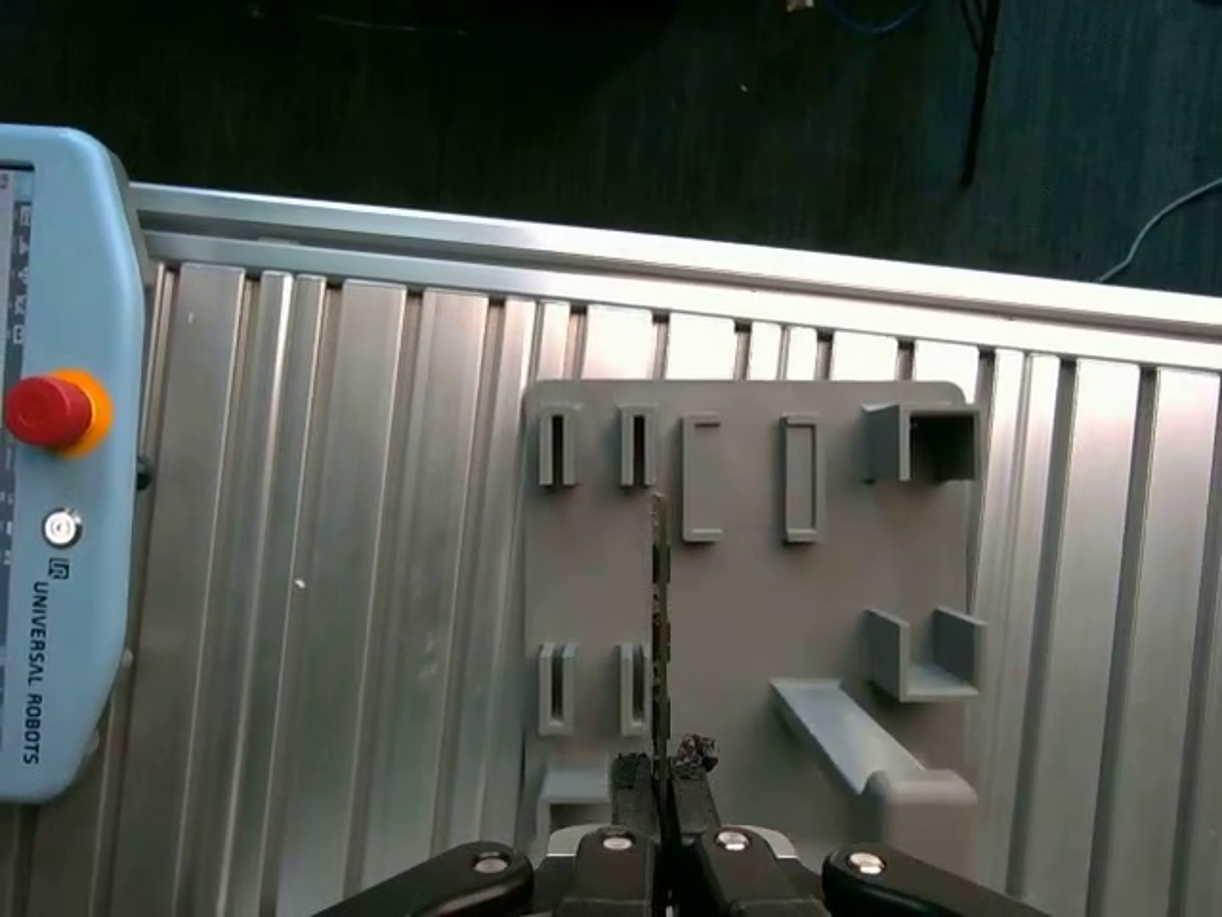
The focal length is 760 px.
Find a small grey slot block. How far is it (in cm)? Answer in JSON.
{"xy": [948, 677], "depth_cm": 33.0}
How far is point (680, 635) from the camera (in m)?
0.35
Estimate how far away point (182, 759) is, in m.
0.36
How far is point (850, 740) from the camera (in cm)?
27.8
